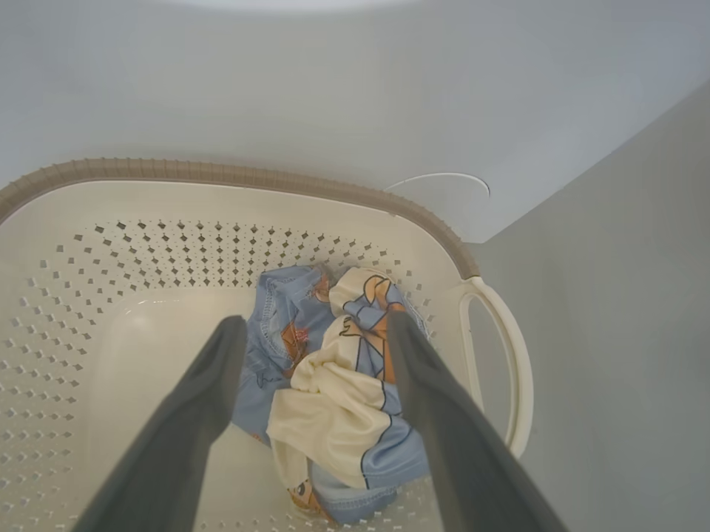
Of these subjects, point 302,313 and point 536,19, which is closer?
point 536,19

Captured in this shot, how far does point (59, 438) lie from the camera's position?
0.215 meters

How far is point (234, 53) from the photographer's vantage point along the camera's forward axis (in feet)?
0.664

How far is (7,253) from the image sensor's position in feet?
0.607

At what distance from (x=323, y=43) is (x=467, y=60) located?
8.8 centimetres

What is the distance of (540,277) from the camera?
442 mm

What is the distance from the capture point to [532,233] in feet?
1.532

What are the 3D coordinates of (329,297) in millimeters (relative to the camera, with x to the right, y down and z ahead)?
(-20, 27, 299)

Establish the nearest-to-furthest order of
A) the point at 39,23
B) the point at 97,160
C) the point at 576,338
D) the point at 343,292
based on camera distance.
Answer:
1. the point at 39,23
2. the point at 97,160
3. the point at 343,292
4. the point at 576,338

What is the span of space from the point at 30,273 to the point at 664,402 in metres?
0.607

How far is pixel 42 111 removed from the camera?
216 mm

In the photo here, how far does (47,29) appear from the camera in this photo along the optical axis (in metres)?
0.173

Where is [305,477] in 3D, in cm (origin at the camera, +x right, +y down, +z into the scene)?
(-3.8, 16.9, 27.5)

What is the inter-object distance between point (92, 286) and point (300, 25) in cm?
23.6

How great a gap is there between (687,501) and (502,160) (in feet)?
1.329

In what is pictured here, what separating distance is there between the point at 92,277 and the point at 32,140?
0.105m

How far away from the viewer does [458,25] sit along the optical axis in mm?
205

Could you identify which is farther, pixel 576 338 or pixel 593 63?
pixel 576 338

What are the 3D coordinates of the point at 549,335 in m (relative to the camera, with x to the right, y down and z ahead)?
(0.219, 0.078, 0.412)

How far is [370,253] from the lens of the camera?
324 mm

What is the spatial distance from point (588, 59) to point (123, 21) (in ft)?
0.888

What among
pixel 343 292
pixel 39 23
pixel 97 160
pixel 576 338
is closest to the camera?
pixel 39 23

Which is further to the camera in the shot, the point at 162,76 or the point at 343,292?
the point at 343,292
